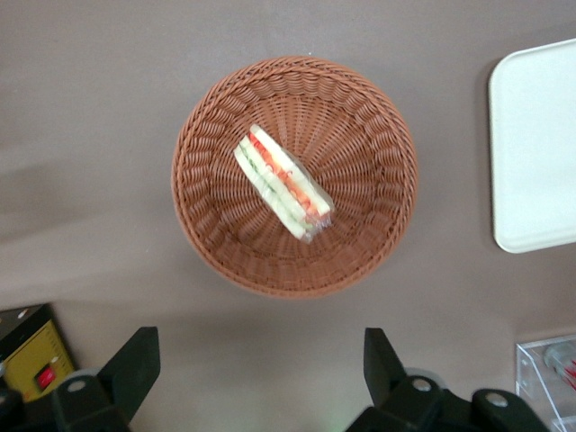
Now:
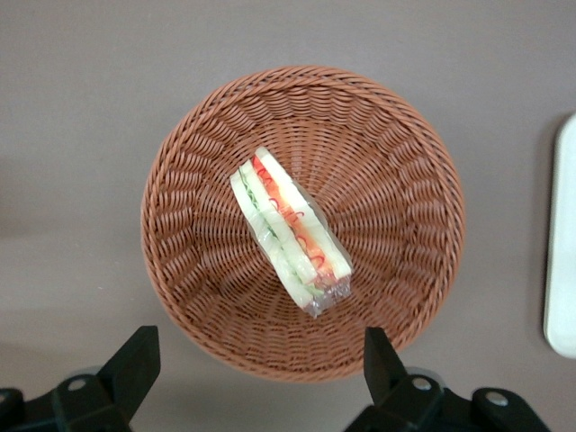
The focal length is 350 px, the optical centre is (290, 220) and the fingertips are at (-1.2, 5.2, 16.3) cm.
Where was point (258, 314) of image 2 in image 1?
[271, 253]
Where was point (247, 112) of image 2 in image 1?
[239, 98]
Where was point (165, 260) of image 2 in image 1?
[195, 221]
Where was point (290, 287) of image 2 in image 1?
[289, 226]
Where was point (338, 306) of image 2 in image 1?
[330, 236]
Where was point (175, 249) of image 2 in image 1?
[201, 212]
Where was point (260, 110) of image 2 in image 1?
[249, 95]
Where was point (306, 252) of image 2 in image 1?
[297, 199]
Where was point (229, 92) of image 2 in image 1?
[223, 86]
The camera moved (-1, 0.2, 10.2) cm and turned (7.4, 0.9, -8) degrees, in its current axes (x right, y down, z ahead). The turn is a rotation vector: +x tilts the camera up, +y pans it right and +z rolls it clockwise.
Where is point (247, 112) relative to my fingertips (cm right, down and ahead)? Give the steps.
Match in image 1: (239, 98)
Lens distortion: small
Without the rotation = (239, 98) rotated by (-7.4, -0.9, 8) degrees = (249, 140)
Parallax in y = 140 - 112 = 28 px
Pixels from centre = 140 - 220 = -80 px
Depth = (focal length · move down - pixels from centre · move ahead) / parallax = (350 · 0.2 - (-80) · 10.2) / 28 = (70 - (-816)) / 28 = 886 / 28 = 31.6 cm
Right of the camera ≈ -3.9 cm
Down from the camera ≈ -9.9 cm
From the fingertips = (right, down, depth) - fingertips = (-3.9, -9.9, 31.6) - (-1.2, 5.2, 16.3) = (-2.7, -15.1, 15.3) cm
Between the fingers? no
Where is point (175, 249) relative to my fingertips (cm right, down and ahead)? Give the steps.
Match in image 1: (201, 212)
Lens distortion: small
Without the rotation = (201, 212) rotated by (-7.4, -0.9, 8) degrees = (194, 244)
Parallax in x = 194 - 175 = 19 px
Pixels from centre = 194 - 290 = -96 px
Depth = (focal length · move right - pixels from centre · move ahead) / parallax = (350 · (-1) - (-96) · 10.2) / 19 = (-350 - (-979.2)) / 19 = 629.2 / 19 = 33.1 cm
Right of the camera = (x - centre x) · depth / focal length = (175 - 290) · 33.1 / 350 = -10.9 cm
Down from the camera = (y - centre y) · depth / focal length = (249 - 220) · 33.1 / 350 = 2.7 cm
From the fingertips = (right, down, depth) - fingertips = (-10.9, 2.7, 33.1) - (-1.2, 5.2, 16.3) = (-9.7, -2.5, 16.8) cm
Between the fingers? no
